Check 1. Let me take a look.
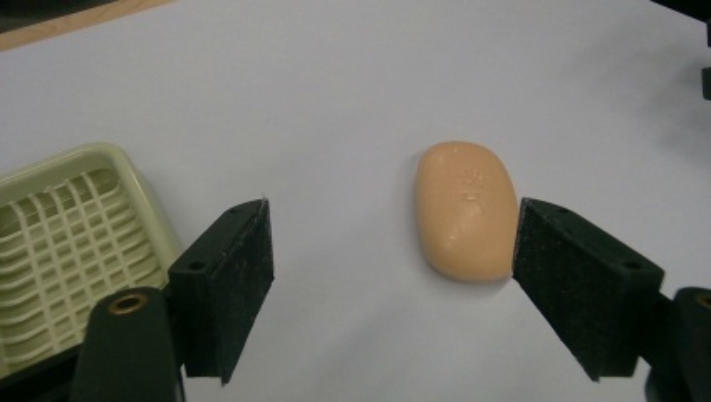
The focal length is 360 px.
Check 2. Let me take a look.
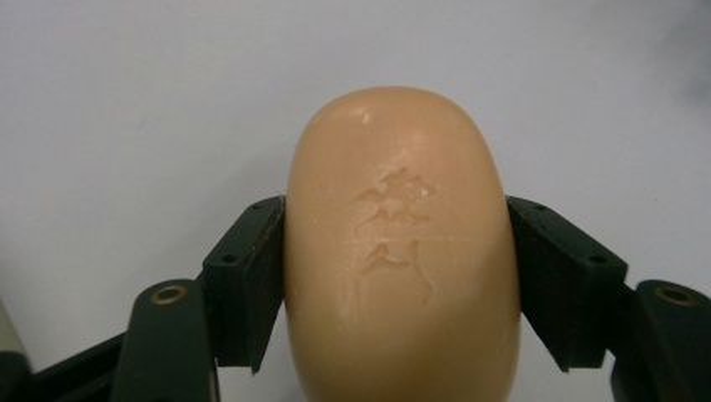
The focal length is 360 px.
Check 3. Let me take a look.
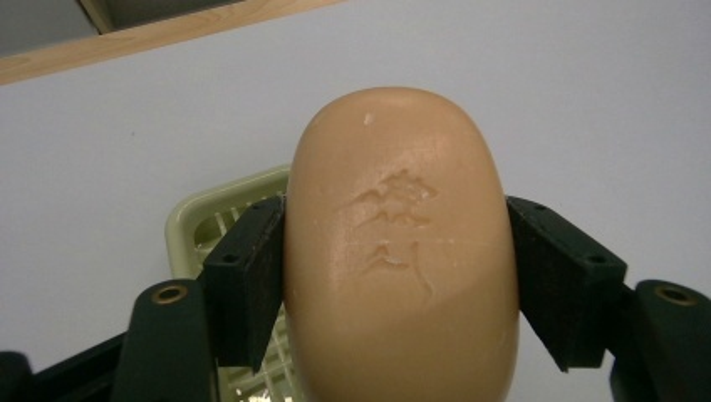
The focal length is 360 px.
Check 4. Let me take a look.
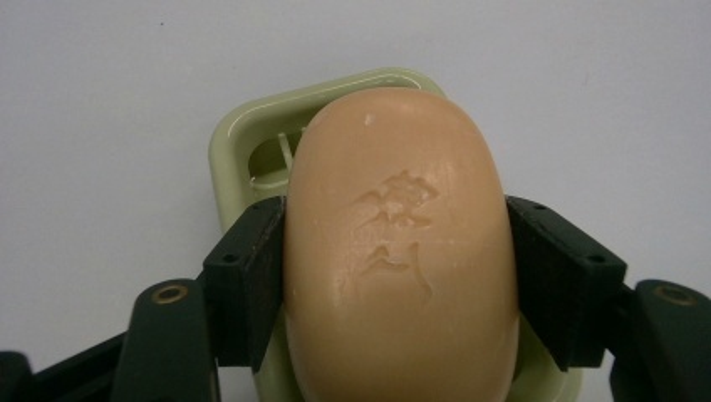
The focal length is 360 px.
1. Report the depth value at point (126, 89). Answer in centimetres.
16 cm
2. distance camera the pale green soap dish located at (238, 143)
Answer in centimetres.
12 cm
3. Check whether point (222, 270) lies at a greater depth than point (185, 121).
no
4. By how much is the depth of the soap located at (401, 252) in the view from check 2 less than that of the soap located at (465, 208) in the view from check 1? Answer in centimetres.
12 cm
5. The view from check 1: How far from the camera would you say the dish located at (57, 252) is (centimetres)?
18 cm
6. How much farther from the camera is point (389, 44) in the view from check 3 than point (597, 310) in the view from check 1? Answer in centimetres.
24 cm
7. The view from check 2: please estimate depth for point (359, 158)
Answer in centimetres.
8 cm
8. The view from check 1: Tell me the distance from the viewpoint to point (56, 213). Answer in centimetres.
19 cm
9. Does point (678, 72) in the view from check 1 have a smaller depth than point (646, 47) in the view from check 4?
no
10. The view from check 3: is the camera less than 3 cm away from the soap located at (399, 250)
no
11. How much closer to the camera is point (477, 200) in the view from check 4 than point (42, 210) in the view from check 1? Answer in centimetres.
11 cm
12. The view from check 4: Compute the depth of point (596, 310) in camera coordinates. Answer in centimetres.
7 cm
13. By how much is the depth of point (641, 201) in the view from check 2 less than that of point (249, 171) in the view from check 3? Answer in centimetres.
7 cm
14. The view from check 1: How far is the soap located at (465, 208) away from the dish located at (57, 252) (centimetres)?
21 cm
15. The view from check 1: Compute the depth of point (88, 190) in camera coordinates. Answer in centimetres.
20 cm
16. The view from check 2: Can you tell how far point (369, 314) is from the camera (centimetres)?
7 cm
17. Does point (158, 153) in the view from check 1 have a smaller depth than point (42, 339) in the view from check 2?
no
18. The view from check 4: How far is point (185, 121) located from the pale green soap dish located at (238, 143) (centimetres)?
5 cm
